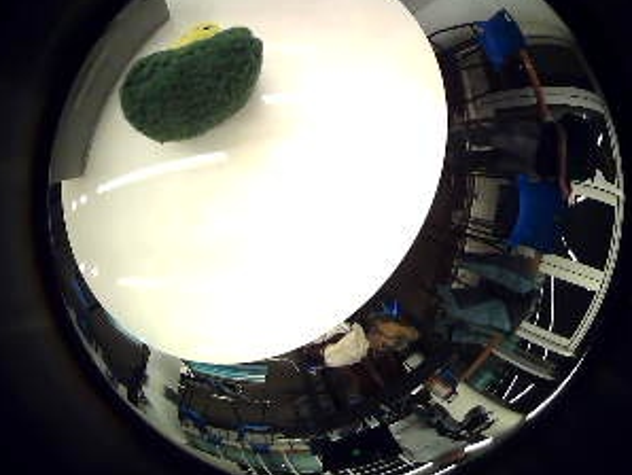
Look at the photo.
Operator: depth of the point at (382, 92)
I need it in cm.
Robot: Depth: 15.4 cm.
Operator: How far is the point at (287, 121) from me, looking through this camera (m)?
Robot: The depth is 0.149 m.
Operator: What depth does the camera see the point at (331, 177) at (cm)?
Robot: Looks like 18.5 cm.
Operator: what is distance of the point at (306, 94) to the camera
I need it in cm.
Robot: Close to 14.0 cm.
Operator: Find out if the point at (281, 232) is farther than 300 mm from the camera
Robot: Nope
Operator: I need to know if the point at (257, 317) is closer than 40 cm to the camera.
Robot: Yep
